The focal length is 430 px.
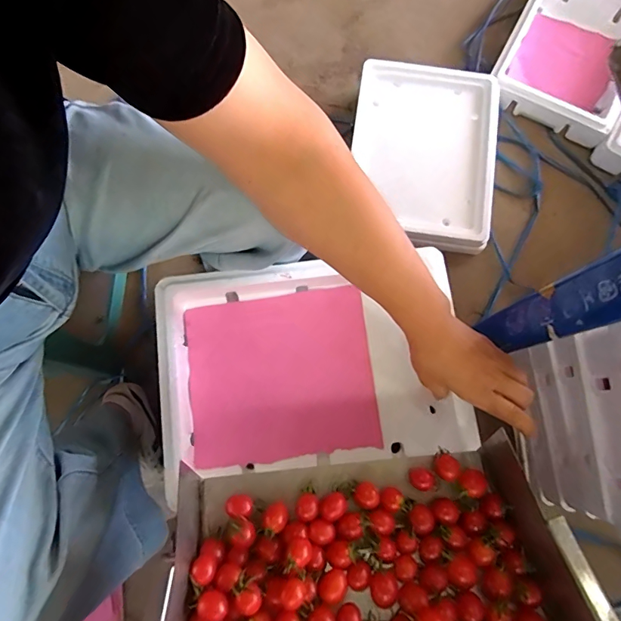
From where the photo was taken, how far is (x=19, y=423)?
44.1 centimetres

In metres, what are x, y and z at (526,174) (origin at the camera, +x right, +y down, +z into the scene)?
(0.444, -0.280, 0.878)

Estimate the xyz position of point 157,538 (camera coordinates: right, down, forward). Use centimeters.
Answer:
(-21.6, 32.1, 60.4)

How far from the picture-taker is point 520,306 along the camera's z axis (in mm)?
503

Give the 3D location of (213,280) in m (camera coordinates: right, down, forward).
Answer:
(-0.115, -0.035, 0.508)

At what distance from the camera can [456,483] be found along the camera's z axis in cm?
42.2

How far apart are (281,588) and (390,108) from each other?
80.8 centimetres

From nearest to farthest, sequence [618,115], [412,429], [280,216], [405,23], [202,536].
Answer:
[280,216] → [202,536] → [412,429] → [618,115] → [405,23]

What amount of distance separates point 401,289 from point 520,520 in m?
0.24

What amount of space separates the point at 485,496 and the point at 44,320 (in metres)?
0.48

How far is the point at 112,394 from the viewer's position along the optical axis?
2.332 feet

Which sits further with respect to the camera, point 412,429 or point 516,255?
point 516,255

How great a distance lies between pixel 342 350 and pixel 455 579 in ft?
0.87

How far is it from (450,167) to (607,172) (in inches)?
13.32

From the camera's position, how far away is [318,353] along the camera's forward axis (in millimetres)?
551

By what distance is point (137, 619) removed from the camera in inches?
27.58

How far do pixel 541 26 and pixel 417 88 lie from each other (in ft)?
1.29

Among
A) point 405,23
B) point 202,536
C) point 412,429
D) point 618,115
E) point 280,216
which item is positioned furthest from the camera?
point 405,23

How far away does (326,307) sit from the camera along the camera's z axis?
55.0cm

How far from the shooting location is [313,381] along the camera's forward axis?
547mm

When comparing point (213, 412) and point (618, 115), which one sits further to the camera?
point (618, 115)

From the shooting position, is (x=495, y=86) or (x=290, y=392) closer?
(x=290, y=392)

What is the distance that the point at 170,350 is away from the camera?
19.22 inches
